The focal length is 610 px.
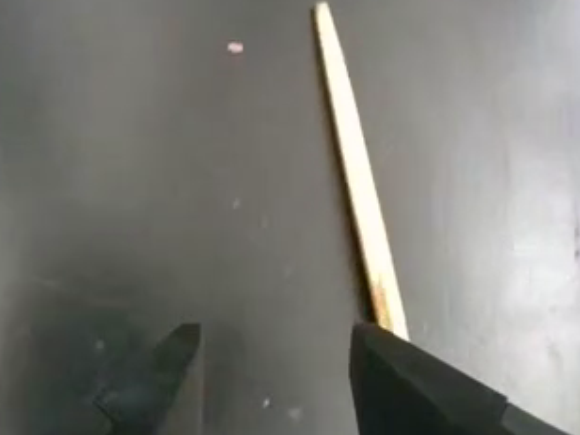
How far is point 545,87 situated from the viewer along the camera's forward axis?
186mm

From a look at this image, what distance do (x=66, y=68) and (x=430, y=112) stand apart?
9.5cm

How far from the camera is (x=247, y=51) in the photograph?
15.3cm

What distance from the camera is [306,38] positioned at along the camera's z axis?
0.160m

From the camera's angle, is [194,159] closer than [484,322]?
Yes

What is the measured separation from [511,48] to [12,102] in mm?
136

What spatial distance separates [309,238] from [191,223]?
3.0 centimetres

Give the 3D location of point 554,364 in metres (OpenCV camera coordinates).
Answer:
(0.072, 0.040, 0.174)

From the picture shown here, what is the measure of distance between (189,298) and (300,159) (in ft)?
0.146

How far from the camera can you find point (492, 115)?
0.177 m

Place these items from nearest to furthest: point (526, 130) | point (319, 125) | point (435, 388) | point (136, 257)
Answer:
point (435, 388) < point (136, 257) < point (319, 125) < point (526, 130)

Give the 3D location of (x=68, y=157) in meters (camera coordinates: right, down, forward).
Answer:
(-0.050, -0.014, 0.134)

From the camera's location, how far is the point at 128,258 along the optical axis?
136 mm

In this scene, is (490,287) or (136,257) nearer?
(136,257)

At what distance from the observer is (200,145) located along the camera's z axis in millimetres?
145

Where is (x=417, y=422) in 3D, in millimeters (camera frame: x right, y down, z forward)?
(16, 26, 79)

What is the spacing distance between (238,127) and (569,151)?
3.90 inches

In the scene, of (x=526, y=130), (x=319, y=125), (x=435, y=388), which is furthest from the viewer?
(x=526, y=130)

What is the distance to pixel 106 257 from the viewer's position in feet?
0.439

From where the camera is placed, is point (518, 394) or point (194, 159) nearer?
point (194, 159)

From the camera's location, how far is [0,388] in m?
0.122

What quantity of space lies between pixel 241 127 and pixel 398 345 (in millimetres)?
74

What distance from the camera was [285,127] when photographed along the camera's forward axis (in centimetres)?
15.4
